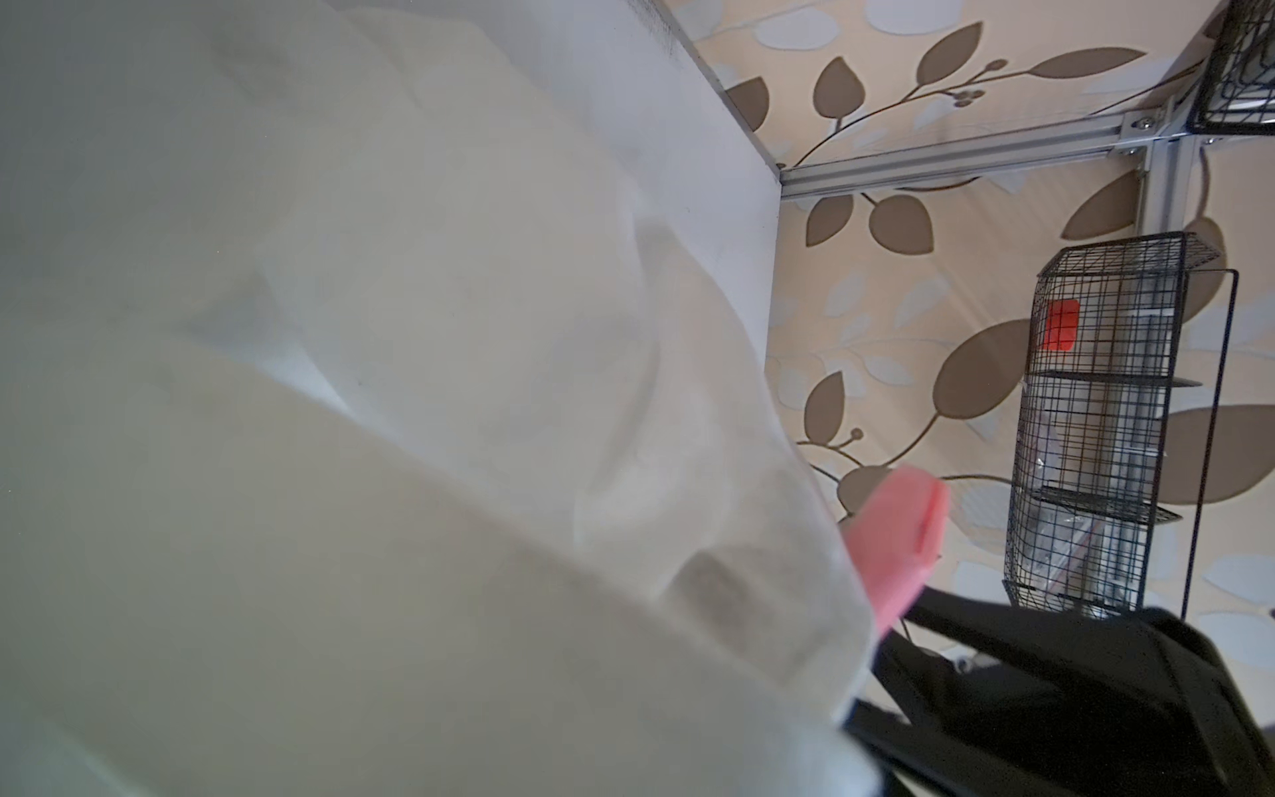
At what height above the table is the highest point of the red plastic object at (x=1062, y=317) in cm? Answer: It reaches 31.1 cm.
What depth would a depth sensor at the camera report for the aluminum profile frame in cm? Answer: Estimated at 46.5 cm.
